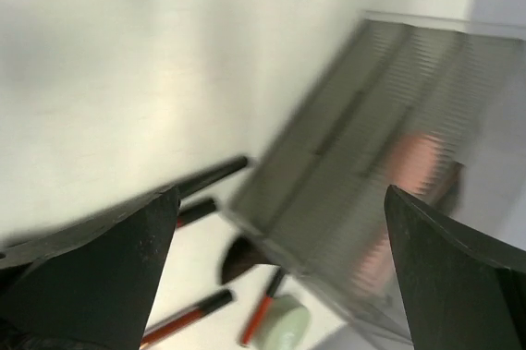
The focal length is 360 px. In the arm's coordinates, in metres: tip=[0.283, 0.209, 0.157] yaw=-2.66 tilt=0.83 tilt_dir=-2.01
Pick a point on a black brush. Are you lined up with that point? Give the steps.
Black brush: at (217, 173)
Going straight down, the gripper lands at: (152, 114)
Gap right in the image ≈ 0.043 m
Gap up in the image ≈ -0.058 m
Image right, in the arm's axes = (cos(yaw), sin(yaw)) = (cos(-2.66), sin(-2.66)) = (-0.886, -0.463)
Image up, in the arm's axes = (-sin(yaw), cos(yaw)) = (0.463, -0.886)
Move = gap right × image right + gap up × image up = 0.043 × (-0.886, -0.463) + (-0.058) × (0.463, -0.886) = (-0.065, 0.031) m
Goal = tip + move = (0.283, 0.209) + (-0.065, 0.031) = (0.218, 0.240) m
Distance to move = √((-0.065)² + 0.031²) = 0.072 m
Lined up (within 0.02 m)? 0.072 ≥ 0.02, so no
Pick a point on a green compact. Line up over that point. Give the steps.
Green compact: at (282, 330)
Going straight down, the gripper lands at: (152, 114)
Gap right in the image ≈ 0.104 m
Gap up in the image ≈ -0.285 m
Image right, in the arm's axes = (cos(yaw), sin(yaw)) = (cos(-2.66), sin(-2.66)) = (-0.886, -0.463)
Image up, in the arm's axes = (-sin(yaw), cos(yaw)) = (0.463, -0.886)
Move = gap right × image right + gap up × image up = 0.104 × (-0.886, -0.463) + (-0.285) × (0.463, -0.886) = (-0.224, 0.204) m
Goal = tip + move = (0.283, 0.209) + (-0.224, 0.204) = (0.059, 0.413) m
Distance to move = √((-0.224)² + 0.204²) = 0.303 m
Already lined up (within 0.02 m)? 0.303 ≥ 0.02, so no
